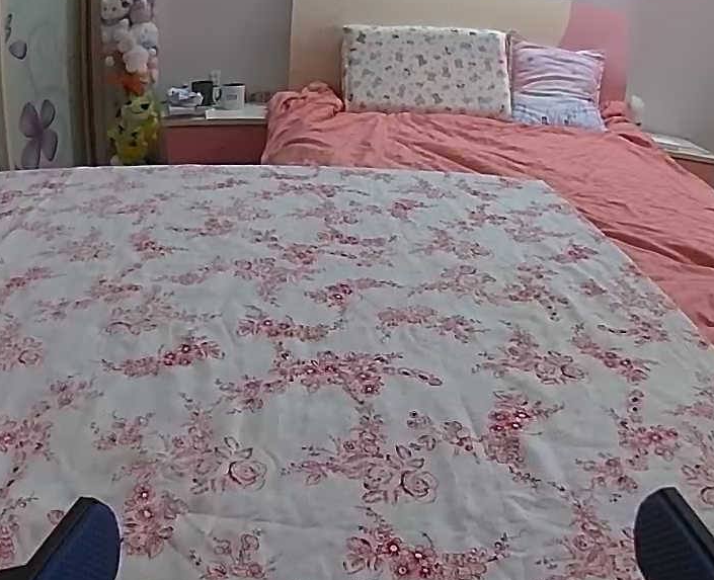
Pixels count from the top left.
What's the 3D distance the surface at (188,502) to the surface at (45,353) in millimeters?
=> approx 157 millimeters
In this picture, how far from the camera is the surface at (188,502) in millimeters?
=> It's roughly 252 millimeters from the lens.
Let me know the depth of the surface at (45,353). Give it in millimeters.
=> 343 millimeters or so.
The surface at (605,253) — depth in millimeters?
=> It's roughly 543 millimeters from the lens.
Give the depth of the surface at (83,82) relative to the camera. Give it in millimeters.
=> Around 2433 millimeters.
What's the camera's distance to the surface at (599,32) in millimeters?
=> 2540 millimeters or so.
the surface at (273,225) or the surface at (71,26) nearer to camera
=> The surface at (273,225) is closer to the camera.
